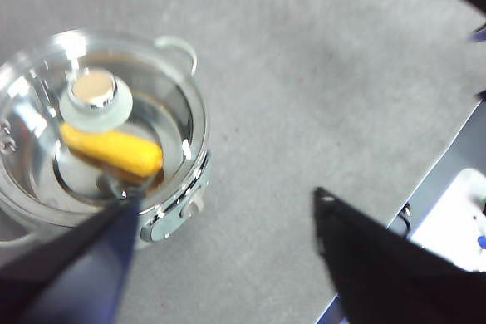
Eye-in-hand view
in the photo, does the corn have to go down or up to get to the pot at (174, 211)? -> down
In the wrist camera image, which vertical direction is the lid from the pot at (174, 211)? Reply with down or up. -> up
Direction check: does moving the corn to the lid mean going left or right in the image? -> left
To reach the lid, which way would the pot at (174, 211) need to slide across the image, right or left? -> left
